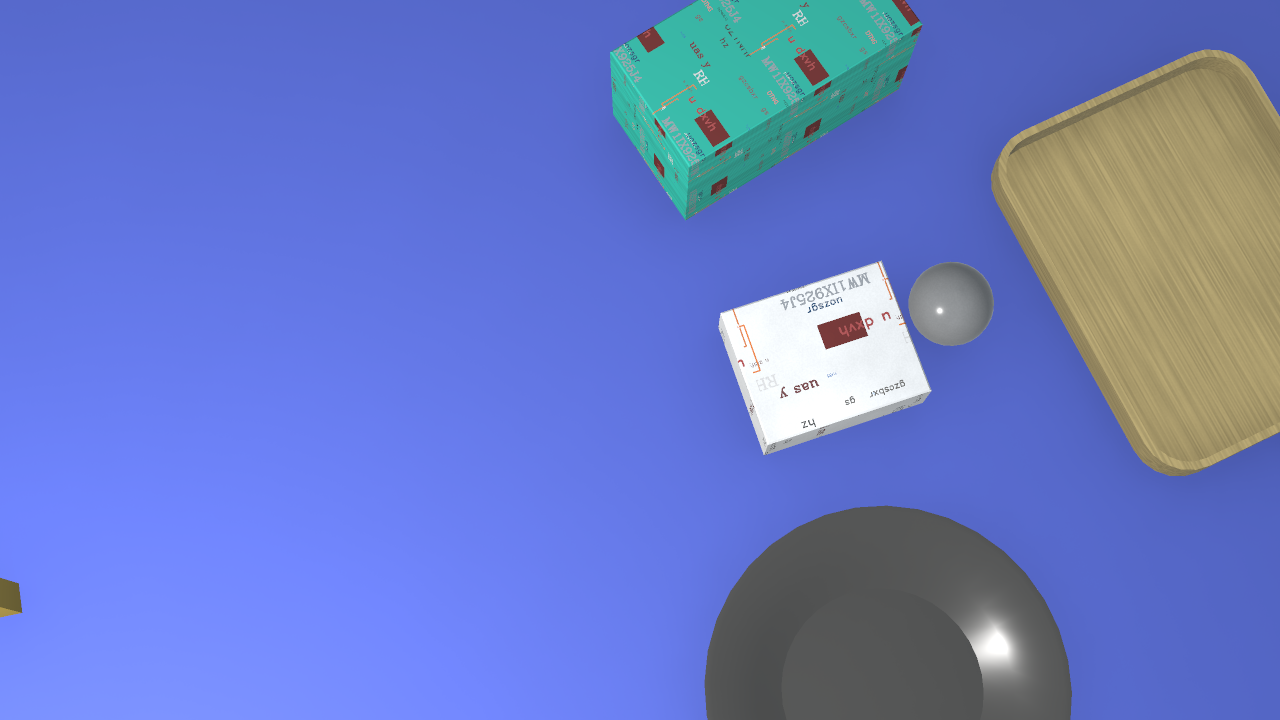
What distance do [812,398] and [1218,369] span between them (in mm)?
200

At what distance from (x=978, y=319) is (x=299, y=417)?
12.78 inches

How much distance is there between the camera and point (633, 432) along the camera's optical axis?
32.25 inches

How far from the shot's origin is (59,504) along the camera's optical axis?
0.81m

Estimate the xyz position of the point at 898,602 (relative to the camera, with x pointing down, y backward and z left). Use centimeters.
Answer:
(11.2, -79.6, -12.0)

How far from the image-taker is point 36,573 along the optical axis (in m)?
0.80

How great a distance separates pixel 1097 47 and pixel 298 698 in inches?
19.84

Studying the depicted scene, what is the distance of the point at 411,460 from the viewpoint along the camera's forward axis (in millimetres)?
816

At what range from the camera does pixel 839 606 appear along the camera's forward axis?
795 mm

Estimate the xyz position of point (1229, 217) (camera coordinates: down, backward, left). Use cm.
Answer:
(-7.0, -84.0, -28.9)

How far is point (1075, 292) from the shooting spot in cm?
83.1

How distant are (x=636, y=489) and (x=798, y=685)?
11.8 cm

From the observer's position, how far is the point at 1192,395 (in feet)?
2.69

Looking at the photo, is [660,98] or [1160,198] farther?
[1160,198]

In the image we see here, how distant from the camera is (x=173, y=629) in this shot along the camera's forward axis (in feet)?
2.62

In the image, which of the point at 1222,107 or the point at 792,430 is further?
the point at 1222,107
